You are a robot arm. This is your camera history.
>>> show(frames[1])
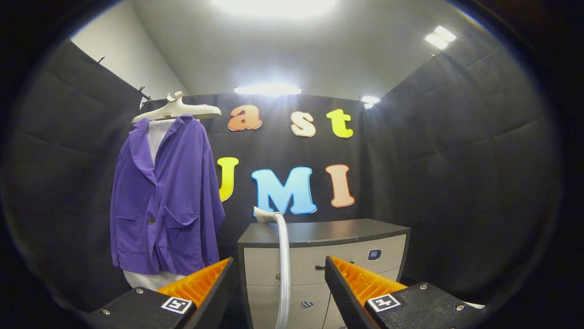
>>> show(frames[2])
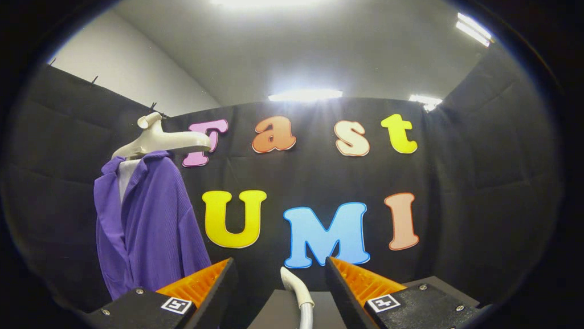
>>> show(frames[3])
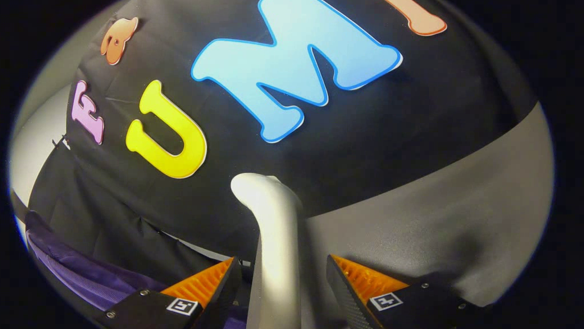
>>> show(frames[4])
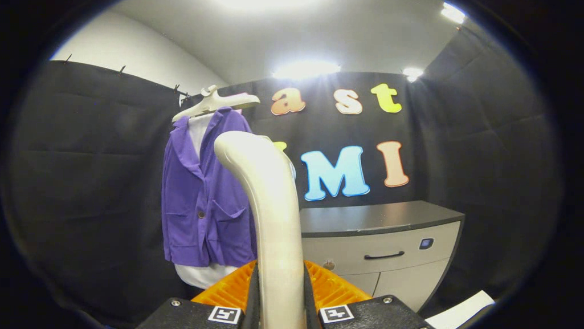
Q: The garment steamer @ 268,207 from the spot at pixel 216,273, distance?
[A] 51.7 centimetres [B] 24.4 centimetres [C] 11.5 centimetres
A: [A]
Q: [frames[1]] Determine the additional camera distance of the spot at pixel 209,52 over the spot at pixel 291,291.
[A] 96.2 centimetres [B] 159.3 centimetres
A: [B]
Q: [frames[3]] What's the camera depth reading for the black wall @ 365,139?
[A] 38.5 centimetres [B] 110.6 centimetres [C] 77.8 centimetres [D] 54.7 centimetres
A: [A]
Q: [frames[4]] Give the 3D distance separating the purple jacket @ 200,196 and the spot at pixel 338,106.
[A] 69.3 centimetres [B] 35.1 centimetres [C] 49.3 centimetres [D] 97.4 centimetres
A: [D]
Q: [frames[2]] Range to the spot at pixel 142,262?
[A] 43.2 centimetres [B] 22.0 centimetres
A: [B]
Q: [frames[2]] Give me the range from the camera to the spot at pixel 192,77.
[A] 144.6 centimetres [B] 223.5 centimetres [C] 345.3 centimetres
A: [B]
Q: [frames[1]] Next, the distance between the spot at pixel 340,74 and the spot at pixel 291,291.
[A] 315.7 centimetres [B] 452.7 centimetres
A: [A]
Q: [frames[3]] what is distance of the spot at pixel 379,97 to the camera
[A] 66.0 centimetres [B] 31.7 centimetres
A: [B]
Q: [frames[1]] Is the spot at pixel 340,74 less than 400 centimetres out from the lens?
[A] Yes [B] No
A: [A]
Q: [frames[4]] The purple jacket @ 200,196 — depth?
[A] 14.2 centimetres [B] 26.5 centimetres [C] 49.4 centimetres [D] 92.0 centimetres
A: [C]
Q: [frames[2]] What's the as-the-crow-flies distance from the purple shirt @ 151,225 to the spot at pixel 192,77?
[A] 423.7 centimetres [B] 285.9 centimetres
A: [B]
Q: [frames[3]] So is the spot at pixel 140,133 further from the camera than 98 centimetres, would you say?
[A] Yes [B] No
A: [B]
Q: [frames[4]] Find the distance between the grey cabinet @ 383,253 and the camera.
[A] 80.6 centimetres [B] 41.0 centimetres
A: [B]
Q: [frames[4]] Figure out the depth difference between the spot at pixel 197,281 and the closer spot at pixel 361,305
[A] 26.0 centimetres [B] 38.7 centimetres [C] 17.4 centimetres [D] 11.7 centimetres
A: [B]
